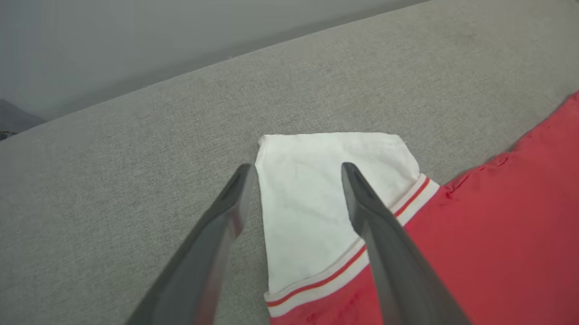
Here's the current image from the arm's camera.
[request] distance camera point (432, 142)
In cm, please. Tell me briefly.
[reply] Roughly 19.9 centimetres from the viewpoint.
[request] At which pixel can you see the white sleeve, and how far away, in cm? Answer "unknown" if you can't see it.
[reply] (307, 202), 16.8 centimetres
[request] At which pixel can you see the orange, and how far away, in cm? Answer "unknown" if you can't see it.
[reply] unknown
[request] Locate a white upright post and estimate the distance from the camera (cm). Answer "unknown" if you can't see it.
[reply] unknown
